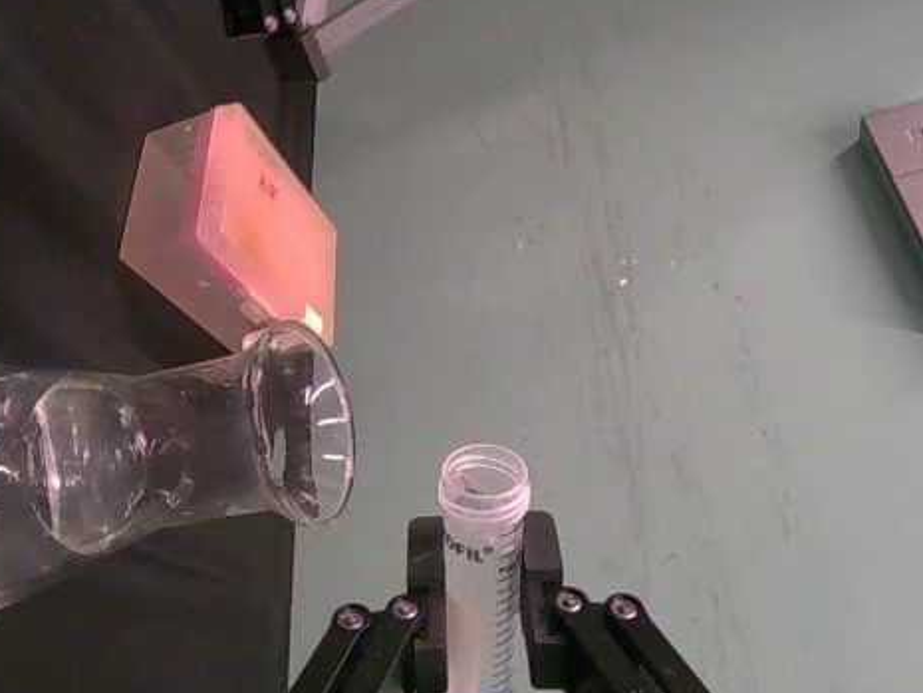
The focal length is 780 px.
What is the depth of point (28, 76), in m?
0.33
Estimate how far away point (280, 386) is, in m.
0.18
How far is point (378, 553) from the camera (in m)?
0.79
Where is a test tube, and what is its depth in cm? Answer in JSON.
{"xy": [481, 553], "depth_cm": 14.6}
